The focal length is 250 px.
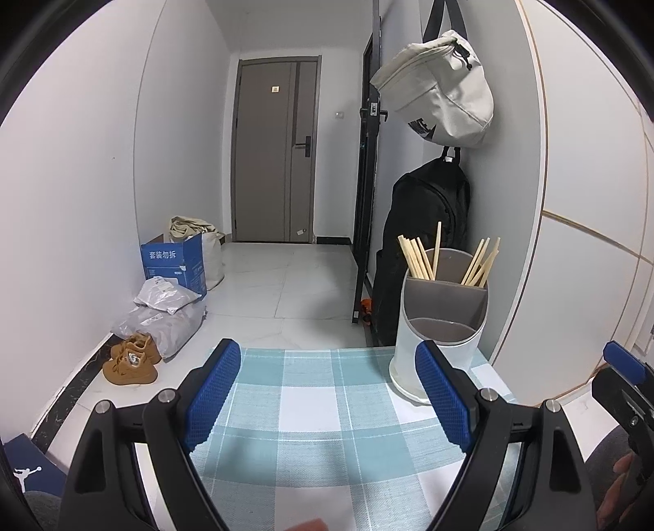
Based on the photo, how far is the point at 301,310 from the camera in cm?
132.2

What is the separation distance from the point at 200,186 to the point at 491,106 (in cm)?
199.9

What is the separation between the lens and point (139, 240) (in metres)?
1.043

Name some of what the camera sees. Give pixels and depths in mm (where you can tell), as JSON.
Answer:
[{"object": "checked tablecloth", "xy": [310, 408], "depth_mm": 280}, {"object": "blue box", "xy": [174, 261], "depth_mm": 1095}, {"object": "door", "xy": [274, 150], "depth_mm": 2195}, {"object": "black backpack", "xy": [428, 243]}, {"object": "white utensil holder", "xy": [440, 326], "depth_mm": 265}, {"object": "pale bag", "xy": [442, 90], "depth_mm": 327}]

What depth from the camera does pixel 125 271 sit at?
3.036ft

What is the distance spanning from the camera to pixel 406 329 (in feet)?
0.890

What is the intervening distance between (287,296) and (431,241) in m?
1.098

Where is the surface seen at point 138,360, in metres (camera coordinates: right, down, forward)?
(-0.681, 0.295, 0.693)

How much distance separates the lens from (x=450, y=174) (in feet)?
1.510

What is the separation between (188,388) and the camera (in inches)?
2.80

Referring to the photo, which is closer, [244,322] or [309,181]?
[244,322]

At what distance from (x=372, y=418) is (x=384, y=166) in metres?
1.239

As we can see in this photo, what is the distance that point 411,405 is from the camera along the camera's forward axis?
28.4 cm

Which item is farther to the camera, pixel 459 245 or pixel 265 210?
pixel 265 210

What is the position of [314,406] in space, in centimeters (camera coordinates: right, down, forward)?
(-1.5, 15.6, 28.4)

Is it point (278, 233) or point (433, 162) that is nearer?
point (433, 162)

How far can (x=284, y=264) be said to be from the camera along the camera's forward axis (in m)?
1.962

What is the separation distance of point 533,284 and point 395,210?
36.5 cm
